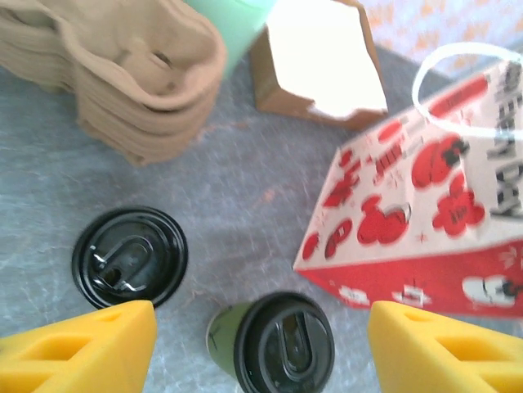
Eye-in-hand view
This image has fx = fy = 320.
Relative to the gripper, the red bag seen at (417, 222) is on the right.
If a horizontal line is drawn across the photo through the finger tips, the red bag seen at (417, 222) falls above it.
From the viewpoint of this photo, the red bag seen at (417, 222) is 11 inches away.
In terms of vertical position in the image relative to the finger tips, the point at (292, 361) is further down.
